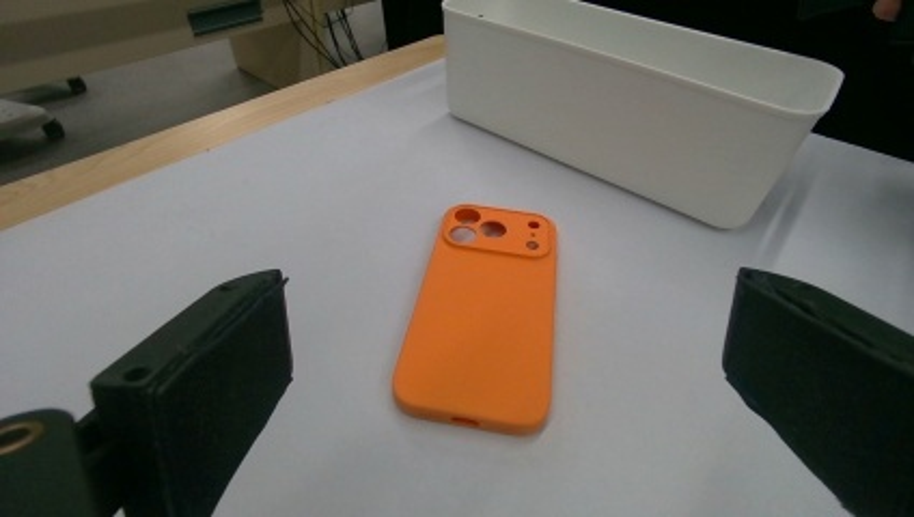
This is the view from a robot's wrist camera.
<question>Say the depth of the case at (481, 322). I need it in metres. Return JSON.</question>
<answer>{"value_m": 0.246}</answer>
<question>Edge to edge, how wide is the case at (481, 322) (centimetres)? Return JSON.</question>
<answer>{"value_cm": 7.3}</answer>
